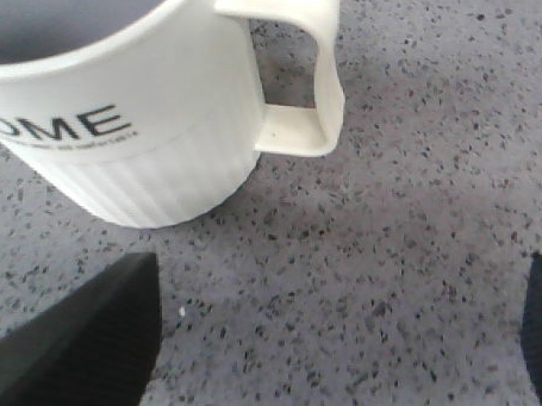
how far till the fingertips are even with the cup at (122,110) 3.1 centimetres
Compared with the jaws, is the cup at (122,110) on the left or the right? left
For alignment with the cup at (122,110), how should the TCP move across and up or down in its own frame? left: 5.4 centimetres and up: 3.3 centimetres
